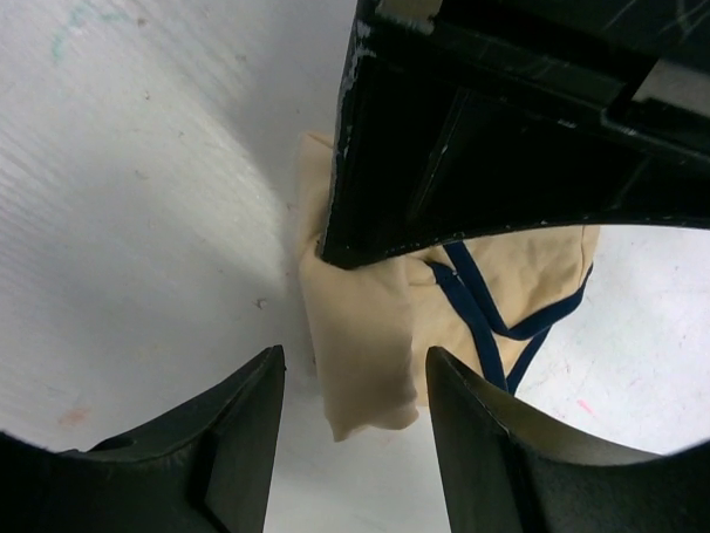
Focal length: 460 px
lens-to-point (524,426) distance: 0.08 m
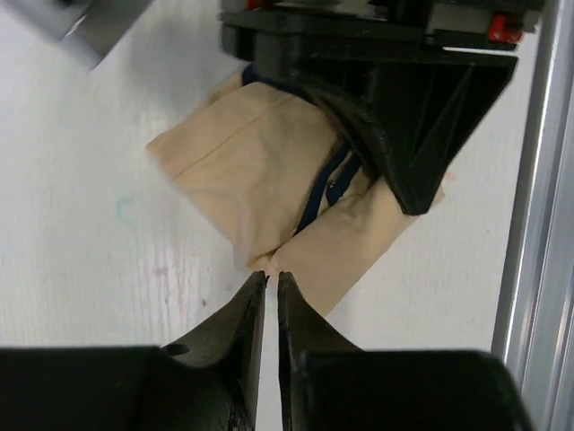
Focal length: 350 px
lens-to-point (186,401) distance: 0.05 m
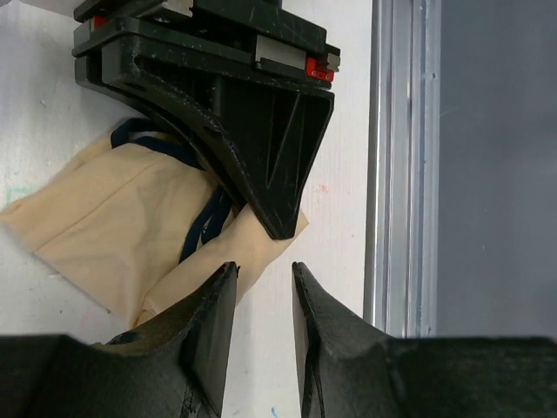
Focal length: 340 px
lens-to-point (297,166) distance: 0.17 m
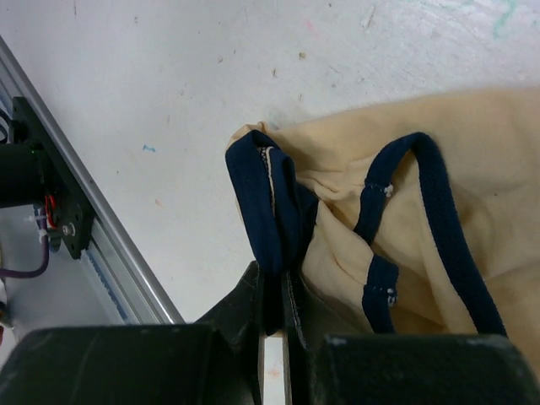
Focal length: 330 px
lens-to-point (42,289) distance: 0.45 m
